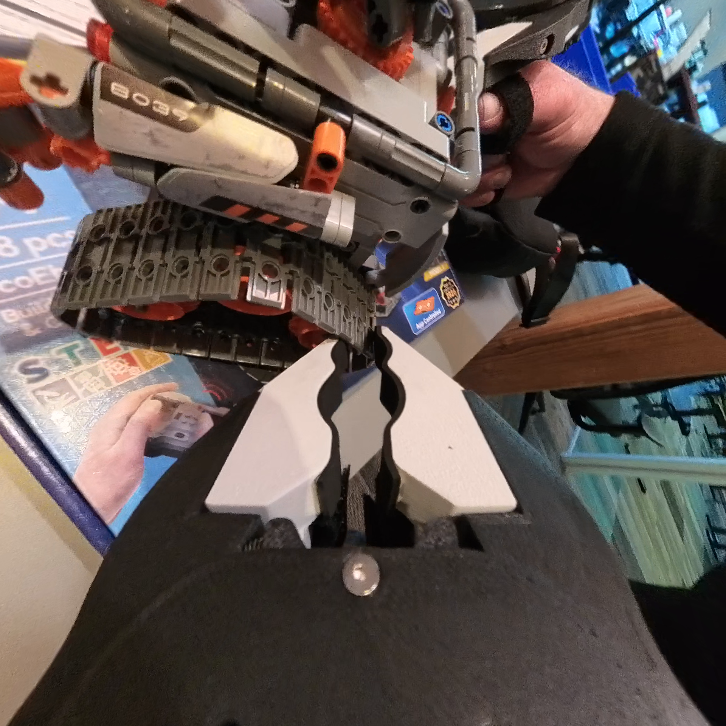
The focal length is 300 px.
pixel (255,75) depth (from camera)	65 mm
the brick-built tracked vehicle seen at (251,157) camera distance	69 mm
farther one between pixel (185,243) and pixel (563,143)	pixel (563,143)
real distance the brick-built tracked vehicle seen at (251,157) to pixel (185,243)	38 mm
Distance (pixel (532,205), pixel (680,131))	155 mm
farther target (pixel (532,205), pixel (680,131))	pixel (532,205)
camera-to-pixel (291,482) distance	67 mm
